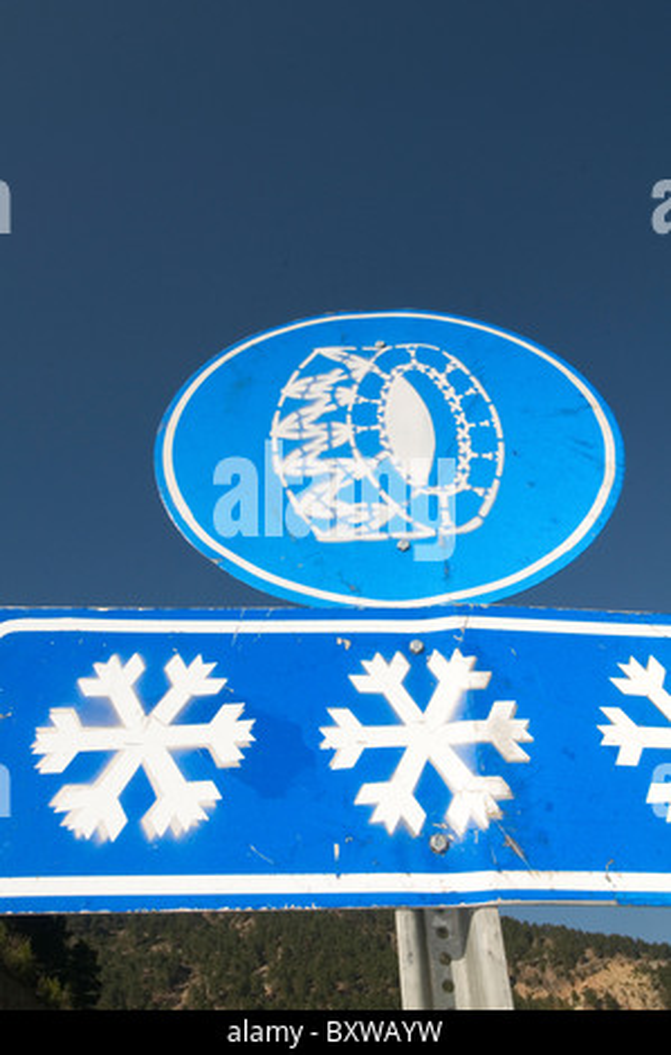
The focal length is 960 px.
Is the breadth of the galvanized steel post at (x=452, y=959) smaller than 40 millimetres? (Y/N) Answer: N.
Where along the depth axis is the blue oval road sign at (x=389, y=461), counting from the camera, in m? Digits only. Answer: 1.026
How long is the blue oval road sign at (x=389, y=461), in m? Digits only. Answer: 0.495
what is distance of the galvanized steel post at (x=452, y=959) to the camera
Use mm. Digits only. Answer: 789
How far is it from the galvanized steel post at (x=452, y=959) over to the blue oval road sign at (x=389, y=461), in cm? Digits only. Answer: 48.8
